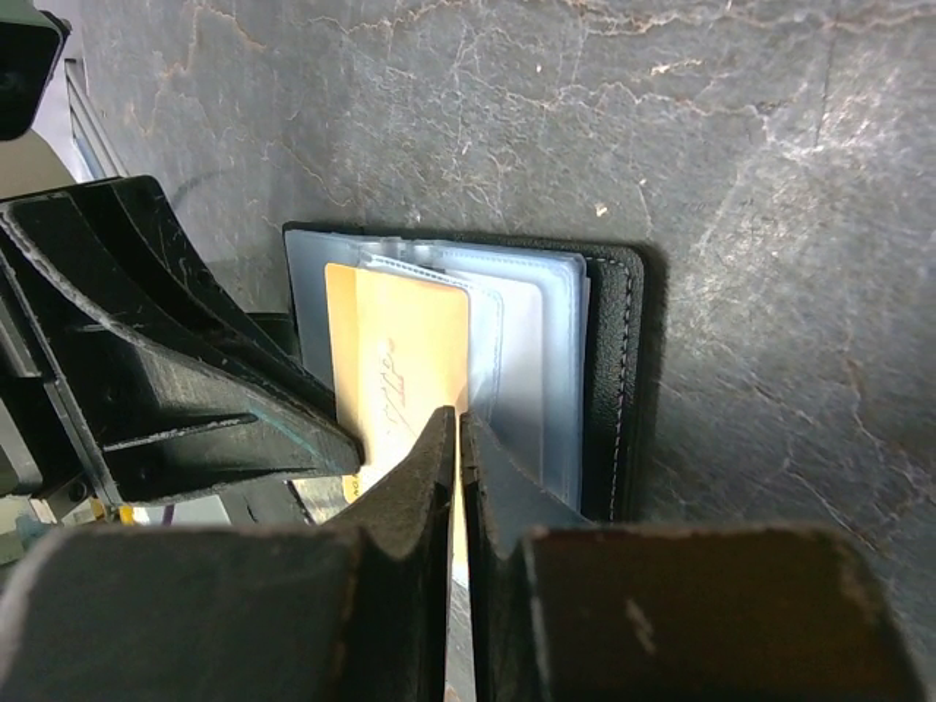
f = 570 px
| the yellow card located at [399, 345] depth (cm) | 16.2 |
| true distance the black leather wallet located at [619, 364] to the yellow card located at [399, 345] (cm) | 6.7 |
